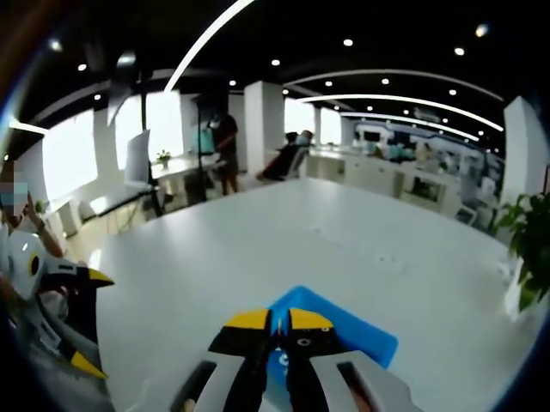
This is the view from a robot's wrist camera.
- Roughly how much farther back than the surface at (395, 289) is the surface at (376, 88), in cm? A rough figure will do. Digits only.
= 283
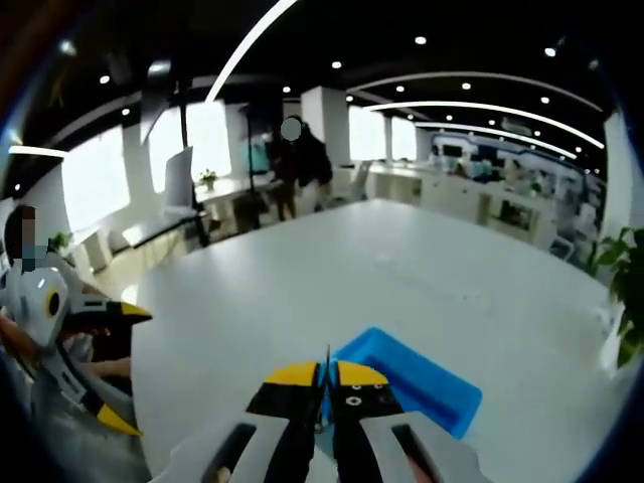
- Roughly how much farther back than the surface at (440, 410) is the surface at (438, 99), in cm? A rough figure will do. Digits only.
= 312
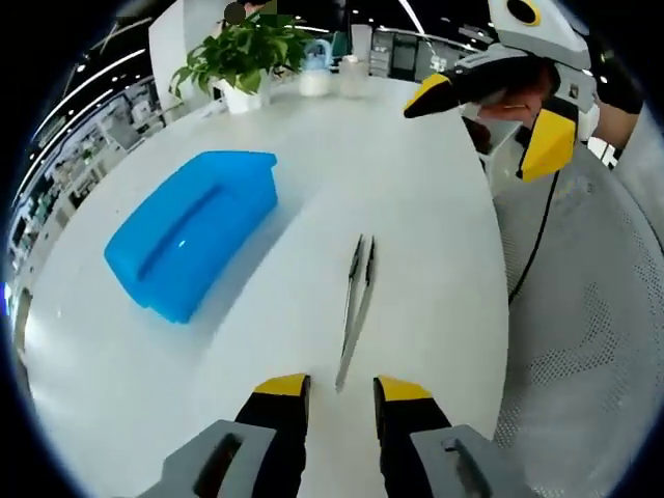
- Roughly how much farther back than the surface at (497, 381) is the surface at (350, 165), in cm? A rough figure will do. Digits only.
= 14
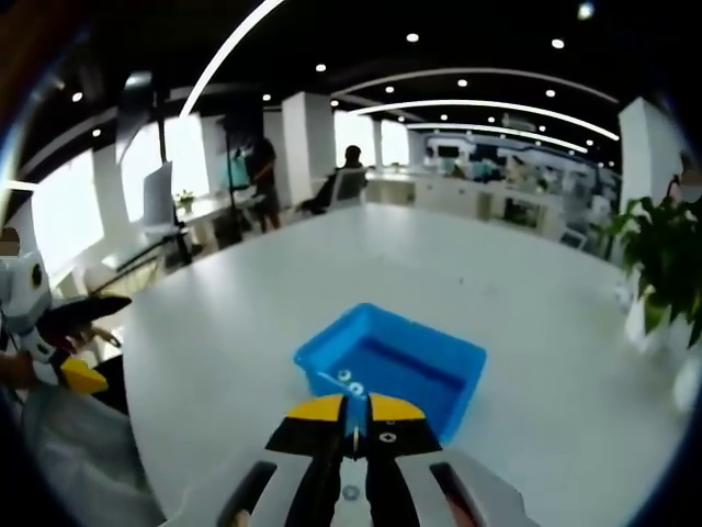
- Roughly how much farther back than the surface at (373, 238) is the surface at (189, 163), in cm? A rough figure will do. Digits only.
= 214
